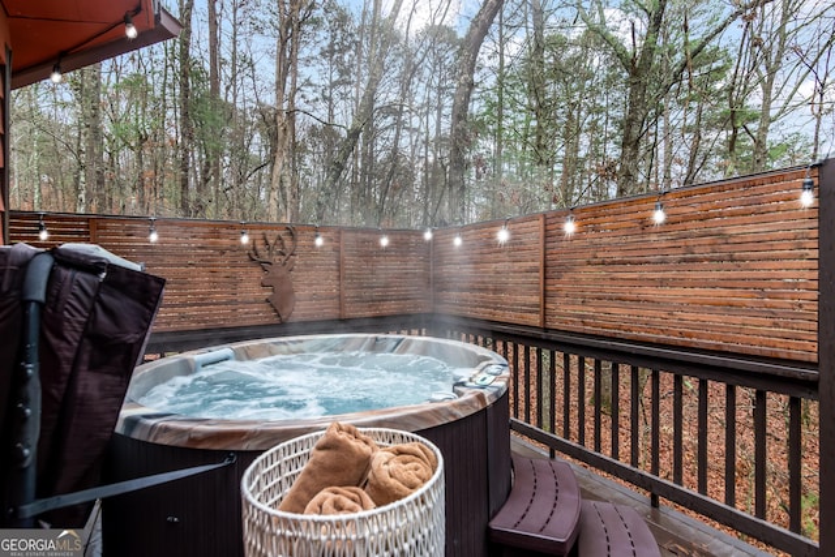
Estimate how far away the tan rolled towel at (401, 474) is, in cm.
92.3
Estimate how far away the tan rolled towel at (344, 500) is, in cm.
83.1
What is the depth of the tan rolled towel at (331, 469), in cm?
96.4
